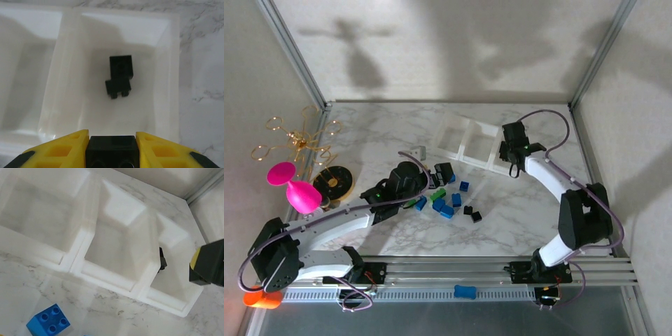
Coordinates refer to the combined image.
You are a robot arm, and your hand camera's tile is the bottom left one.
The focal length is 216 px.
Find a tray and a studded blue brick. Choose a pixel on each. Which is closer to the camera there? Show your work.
Tray: pixel (76, 259), depth ≈ 29.9 cm
Studded blue brick: pixel (48, 323), depth ≈ 24.5 cm
Compare the depths: 24.5 < 29.9
Closer: studded blue brick
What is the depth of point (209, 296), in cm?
55.3
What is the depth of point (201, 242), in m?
0.677
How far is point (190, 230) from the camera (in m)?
0.665
